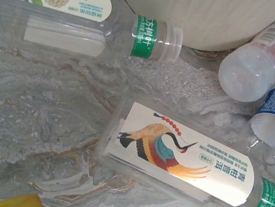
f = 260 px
How far is it from point (85, 156) over to the crane-label bottle seen at (182, 160)? (Unit: centimetres) Digits only.
Answer: 9.6
How far is it from point (156, 104) over to point (172, 163)? (Unit: centimetres) Digits only.
Answer: 9.4
How far is it from point (61, 185) over to point (40, 188)? (Unit: centimetres) Digits only.
Answer: 1.7
How far is it from point (172, 97) over to point (21, 70)? (Unit: centimetres) Digits only.
Answer: 15.1
I need to know which is nearer the camera, the crane-label bottle seen at (182, 160) or point (172, 97).
Answer: crane-label bottle seen at (182, 160)
Point (40, 188) or point (156, 104): which one is farther away from the camera?
Answer: point (156, 104)
At what distance from the camera does point (172, 163) appear? (Unit: centimetres) Digits only.
Answer: 19.1
